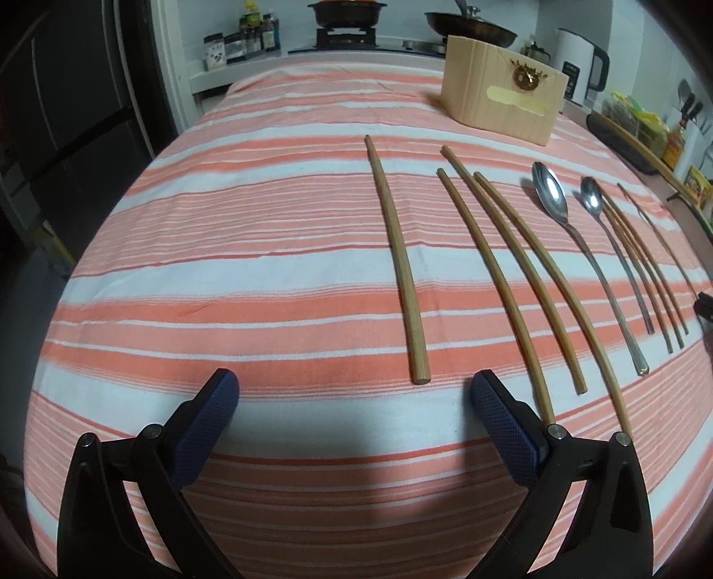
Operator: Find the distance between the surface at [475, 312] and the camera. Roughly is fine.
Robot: around 5 in
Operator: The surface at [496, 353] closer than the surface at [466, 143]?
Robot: yes
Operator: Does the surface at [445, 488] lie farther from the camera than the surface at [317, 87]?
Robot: no
